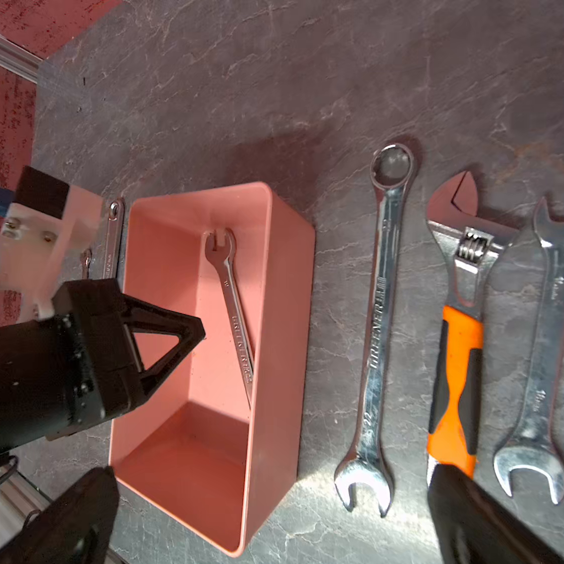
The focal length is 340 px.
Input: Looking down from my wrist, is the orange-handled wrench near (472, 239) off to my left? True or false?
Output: false
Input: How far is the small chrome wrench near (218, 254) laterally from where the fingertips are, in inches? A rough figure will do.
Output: 2 inches to the left
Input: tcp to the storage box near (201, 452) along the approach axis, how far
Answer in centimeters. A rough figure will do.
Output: 18 centimeters
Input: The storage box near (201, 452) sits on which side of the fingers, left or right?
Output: left
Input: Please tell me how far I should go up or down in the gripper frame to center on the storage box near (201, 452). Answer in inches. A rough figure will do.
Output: 8 inches down
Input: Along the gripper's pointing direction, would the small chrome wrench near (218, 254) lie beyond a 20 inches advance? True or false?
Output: false
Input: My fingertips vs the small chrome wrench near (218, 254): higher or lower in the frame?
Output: lower
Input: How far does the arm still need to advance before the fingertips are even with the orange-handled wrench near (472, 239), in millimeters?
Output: 152 millimeters
